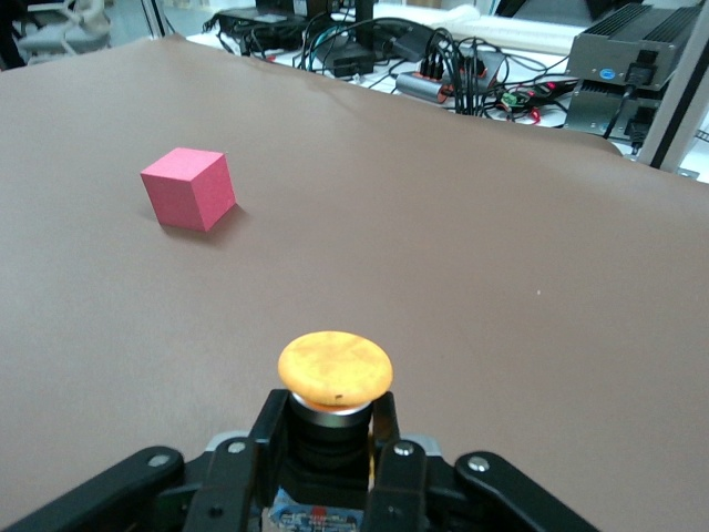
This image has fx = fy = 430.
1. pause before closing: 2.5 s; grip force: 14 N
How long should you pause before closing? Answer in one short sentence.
I should pause for 2.5 s before closing.
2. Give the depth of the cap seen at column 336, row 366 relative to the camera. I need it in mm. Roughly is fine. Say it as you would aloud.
One hundred forty-three millimetres.
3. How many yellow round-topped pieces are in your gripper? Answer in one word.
One
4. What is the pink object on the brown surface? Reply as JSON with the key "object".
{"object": "cube"}
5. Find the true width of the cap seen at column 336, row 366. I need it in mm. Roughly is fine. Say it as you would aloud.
Thirty-nine millimetres.
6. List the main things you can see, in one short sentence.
I can see a pink cube on a brown surface, a yellow round-topped piece held in my black gripper, and cables and metal boxes behind.
